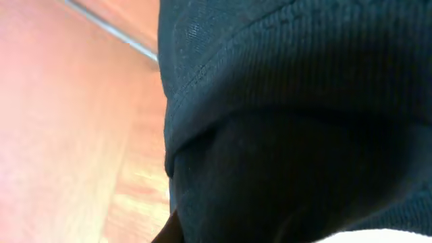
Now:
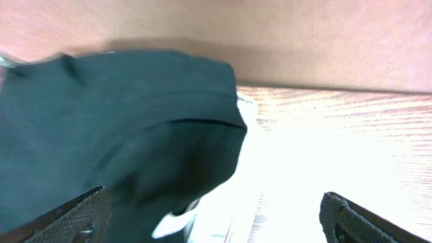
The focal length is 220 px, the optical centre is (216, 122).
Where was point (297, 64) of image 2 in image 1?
out of view
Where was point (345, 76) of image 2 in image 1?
out of view
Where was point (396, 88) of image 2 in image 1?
out of view
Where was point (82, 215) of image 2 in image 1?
on the gripper
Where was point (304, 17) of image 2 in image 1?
out of view
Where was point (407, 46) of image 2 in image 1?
out of view
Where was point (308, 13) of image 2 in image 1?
out of view
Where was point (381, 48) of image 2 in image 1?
out of view
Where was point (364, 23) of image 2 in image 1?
out of view
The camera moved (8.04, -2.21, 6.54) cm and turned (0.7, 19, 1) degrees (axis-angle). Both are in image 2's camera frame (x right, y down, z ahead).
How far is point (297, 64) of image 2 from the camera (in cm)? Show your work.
In image 1: out of view, so can't triangulate
Estimated depth ≈ 24.1 cm
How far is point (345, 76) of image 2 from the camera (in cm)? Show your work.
In image 1: out of view, so can't triangulate
Estimated depth ≈ 25.4 cm
